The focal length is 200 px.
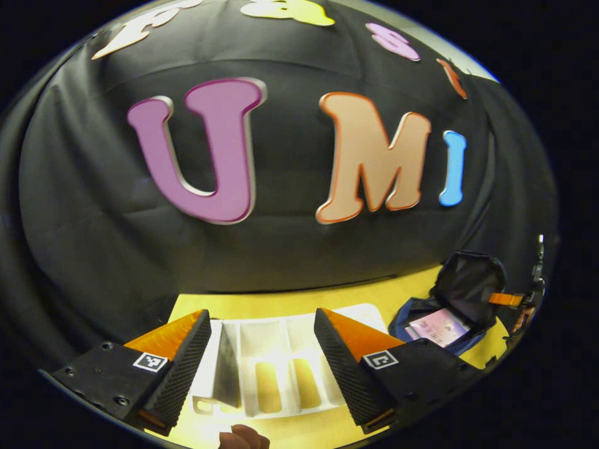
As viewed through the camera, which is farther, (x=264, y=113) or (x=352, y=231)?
(x=352, y=231)

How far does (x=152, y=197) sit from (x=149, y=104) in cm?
22.4

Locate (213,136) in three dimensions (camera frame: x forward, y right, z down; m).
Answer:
(0.282, -0.138, -0.171)

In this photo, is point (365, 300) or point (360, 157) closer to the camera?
point (360, 157)

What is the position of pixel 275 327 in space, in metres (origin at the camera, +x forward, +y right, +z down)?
(0.352, -0.039, 0.236)

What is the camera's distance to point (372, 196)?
0.431m

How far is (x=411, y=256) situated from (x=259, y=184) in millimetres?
580

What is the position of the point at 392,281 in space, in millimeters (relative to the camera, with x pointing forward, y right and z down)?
(679, 363, 239)

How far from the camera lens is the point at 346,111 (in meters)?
0.325

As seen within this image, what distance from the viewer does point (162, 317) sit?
0.459 m

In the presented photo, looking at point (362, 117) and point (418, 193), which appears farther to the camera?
point (418, 193)

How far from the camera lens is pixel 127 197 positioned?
0.302 metres

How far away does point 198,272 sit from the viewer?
454mm

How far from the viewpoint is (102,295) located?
28.7cm

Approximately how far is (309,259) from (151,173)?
1.404 ft

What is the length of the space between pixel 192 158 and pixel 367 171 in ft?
1.145

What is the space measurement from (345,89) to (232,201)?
0.354 m

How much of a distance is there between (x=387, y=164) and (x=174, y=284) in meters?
0.648

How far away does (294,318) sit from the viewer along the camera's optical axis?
35.4cm

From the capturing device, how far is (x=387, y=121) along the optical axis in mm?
354

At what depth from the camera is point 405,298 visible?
600 millimetres
